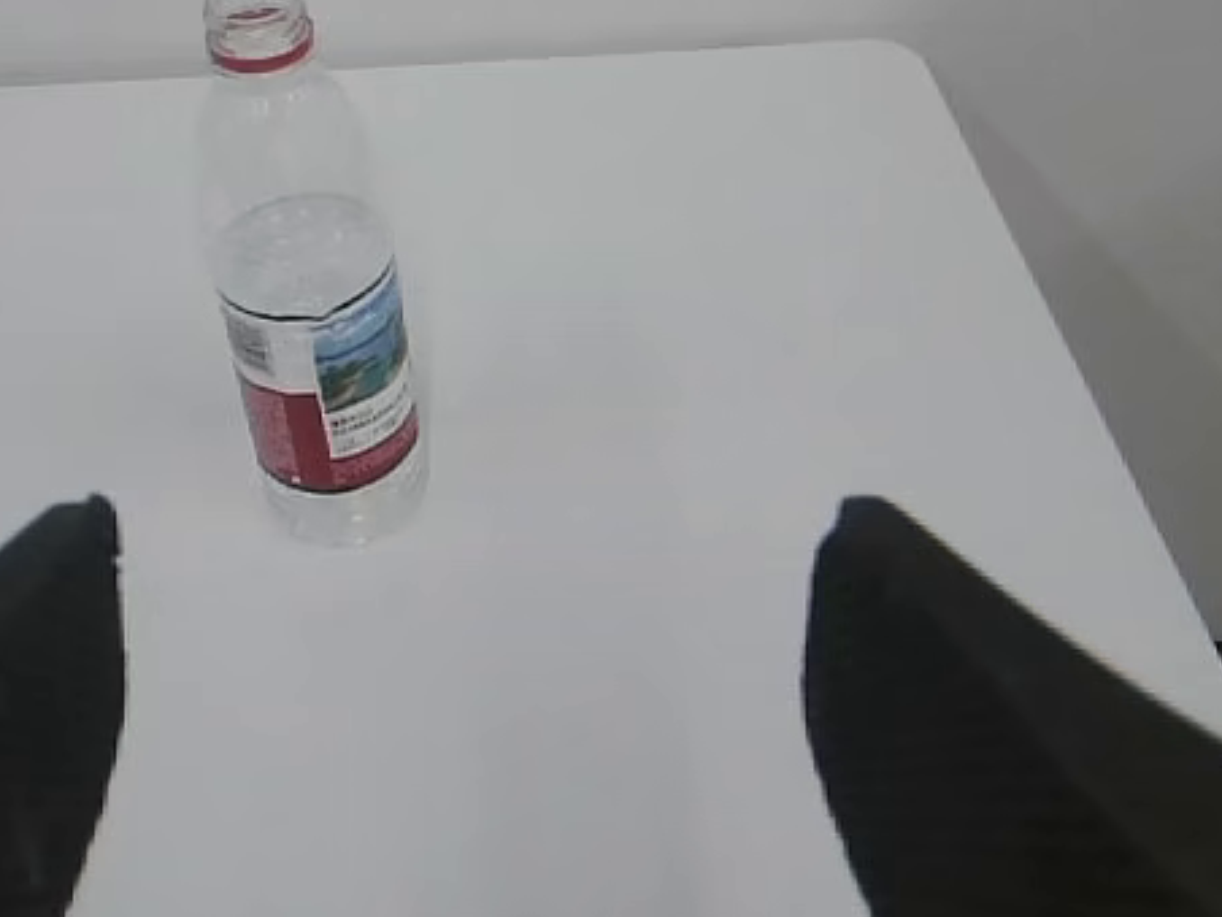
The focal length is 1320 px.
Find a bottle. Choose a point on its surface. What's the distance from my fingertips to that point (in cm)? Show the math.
Where the fingertips would meet: at (455, 545), depth ~ 12.1 cm
Bottle: at (306, 269), depth ~ 40.9 cm
Ahead = object depth - fingertip depth = 40.9 - 12.1 = 28.8 cm
Right of the fingertips ~ -4.9 cm
Down from the fingertips ~ -2.5 cm
Distance = sqrt(ahead**2 + right**2 + down**2) = sqrt(28.8**2 + (-4.9)**2 + (-2.5)**2) = 29.3 cm
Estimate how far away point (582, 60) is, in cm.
70.8
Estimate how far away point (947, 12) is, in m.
0.717
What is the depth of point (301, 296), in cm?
41.1
